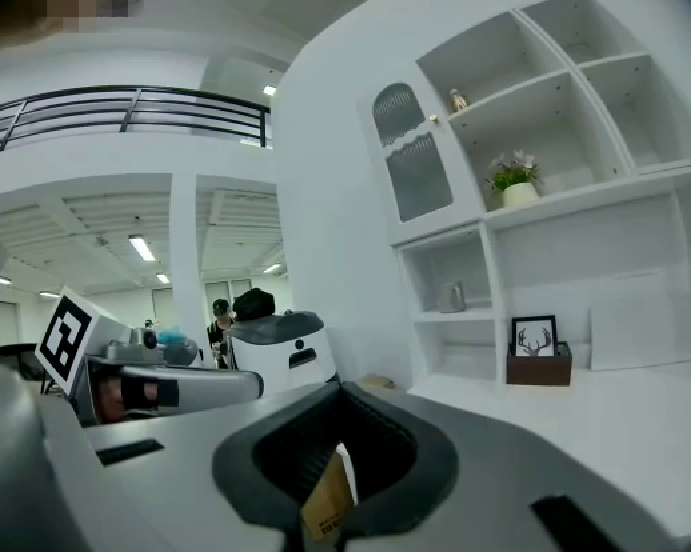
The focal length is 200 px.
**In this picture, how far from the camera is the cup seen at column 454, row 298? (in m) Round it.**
That's 0.57 m.

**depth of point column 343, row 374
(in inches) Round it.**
It's about 52 in away.

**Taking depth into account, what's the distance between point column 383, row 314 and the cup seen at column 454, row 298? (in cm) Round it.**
It comes to 50 cm.

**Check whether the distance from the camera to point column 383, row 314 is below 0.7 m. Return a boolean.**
false

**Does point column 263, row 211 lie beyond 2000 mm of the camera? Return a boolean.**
true

